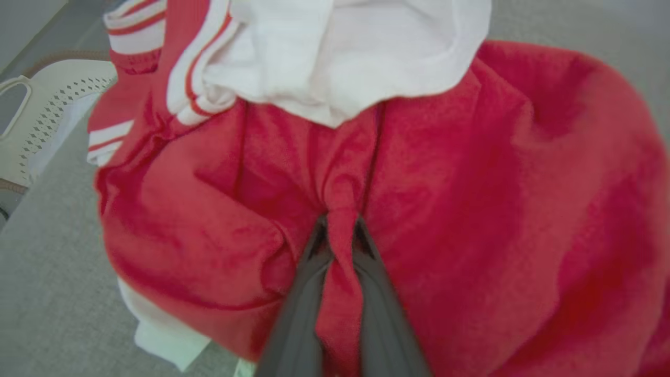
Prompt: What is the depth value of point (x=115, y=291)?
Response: 10.1 cm

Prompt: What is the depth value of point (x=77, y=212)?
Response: 11.3 cm

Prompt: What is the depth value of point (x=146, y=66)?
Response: 11.2 cm

